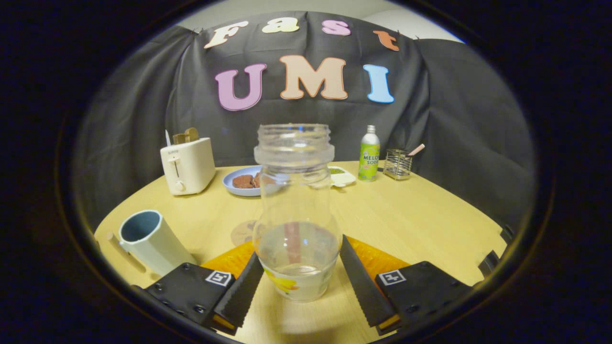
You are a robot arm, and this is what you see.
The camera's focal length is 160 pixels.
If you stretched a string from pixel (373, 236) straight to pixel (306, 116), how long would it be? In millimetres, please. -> 700 mm
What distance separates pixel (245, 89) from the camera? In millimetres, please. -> 659 mm
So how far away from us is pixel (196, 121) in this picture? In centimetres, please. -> 69.0 cm
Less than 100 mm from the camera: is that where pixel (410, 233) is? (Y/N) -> N
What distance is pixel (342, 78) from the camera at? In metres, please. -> 0.664 m
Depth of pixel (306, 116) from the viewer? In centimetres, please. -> 73.8 cm
